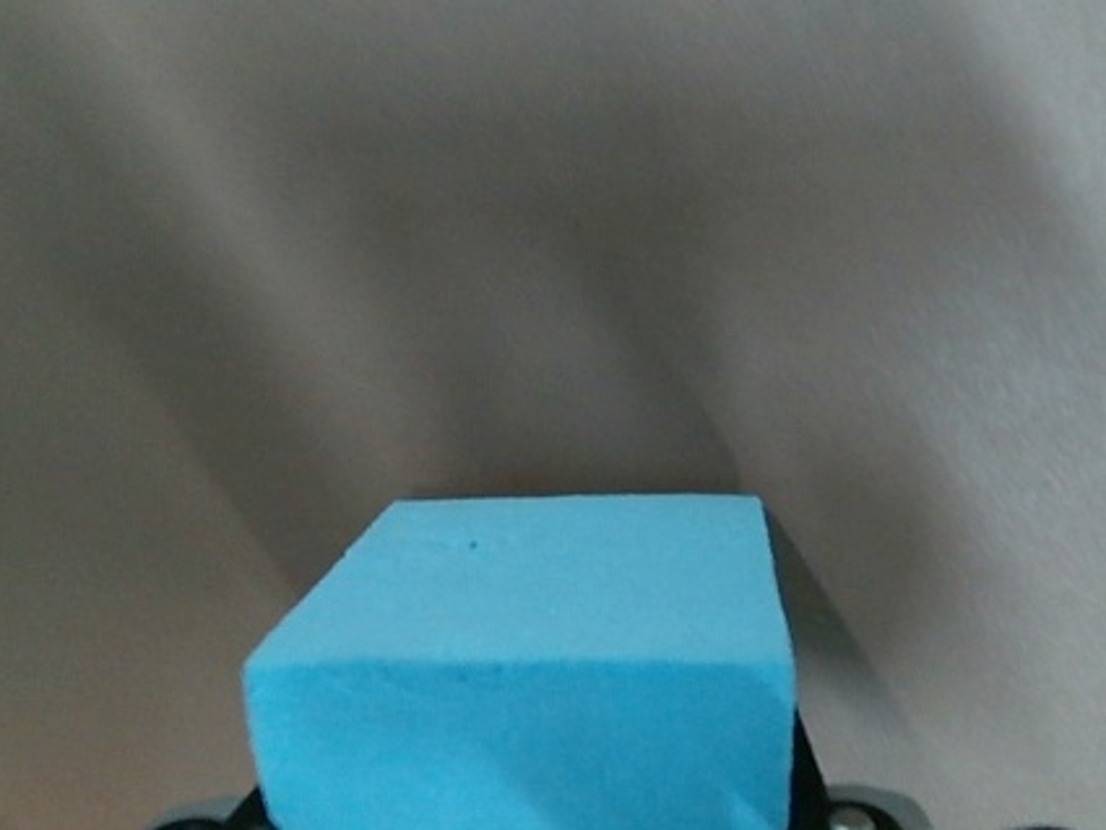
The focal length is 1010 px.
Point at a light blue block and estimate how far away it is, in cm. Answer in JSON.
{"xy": [521, 716], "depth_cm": 10.4}
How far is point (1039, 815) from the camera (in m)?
0.17
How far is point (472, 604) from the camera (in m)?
0.12
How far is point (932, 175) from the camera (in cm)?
15.1
